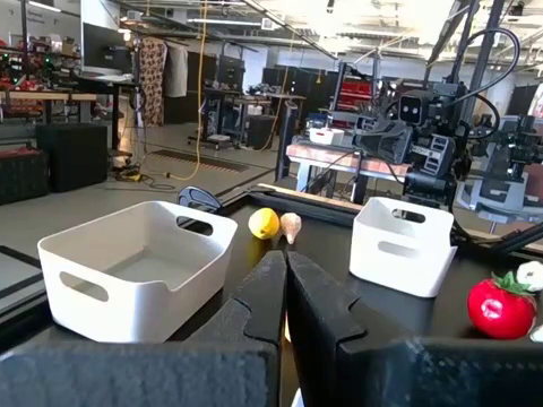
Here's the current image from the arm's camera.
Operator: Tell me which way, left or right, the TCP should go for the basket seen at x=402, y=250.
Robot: right
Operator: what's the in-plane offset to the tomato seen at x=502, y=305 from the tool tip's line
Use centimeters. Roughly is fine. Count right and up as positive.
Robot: (27, -19)
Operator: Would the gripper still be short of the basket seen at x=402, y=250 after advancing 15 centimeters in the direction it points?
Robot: Yes
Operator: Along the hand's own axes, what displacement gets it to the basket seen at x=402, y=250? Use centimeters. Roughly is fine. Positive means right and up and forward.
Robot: (19, -17, 35)
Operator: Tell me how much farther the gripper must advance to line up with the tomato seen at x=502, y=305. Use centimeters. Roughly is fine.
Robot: 25
